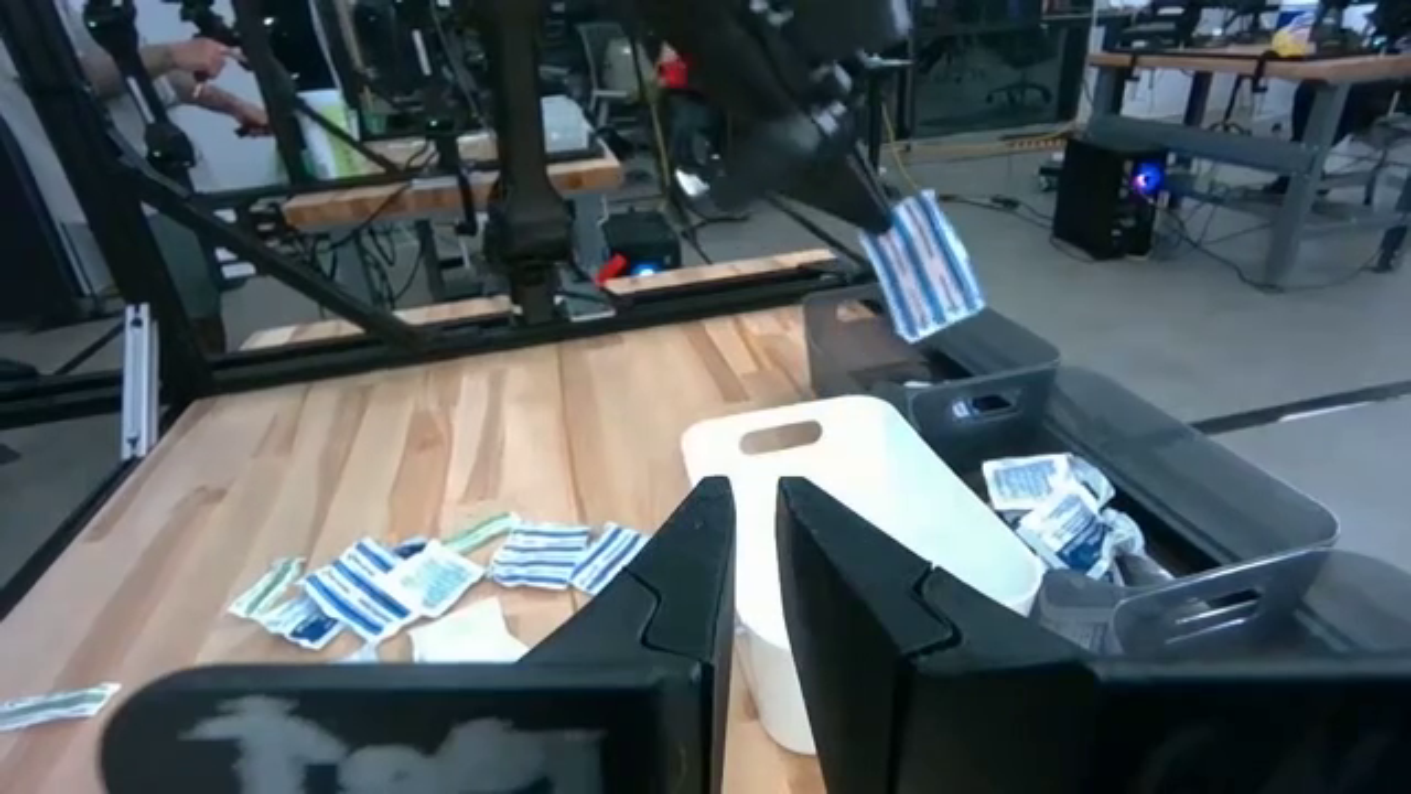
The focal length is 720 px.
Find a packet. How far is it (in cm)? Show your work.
Location: (927, 261)
Opposite edges: (893, 204), (946, 328)
Size in pixels = √((946 - 893)² + (328 - 204)²) = 135 px
True size ≈ 8.0 cm
Distance from the camera = focal length × true size / size in pixels = 720 × 8.0 / 135 = 42.7 cm
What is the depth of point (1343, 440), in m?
1.851
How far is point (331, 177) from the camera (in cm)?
176.5
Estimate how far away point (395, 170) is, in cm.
171.9
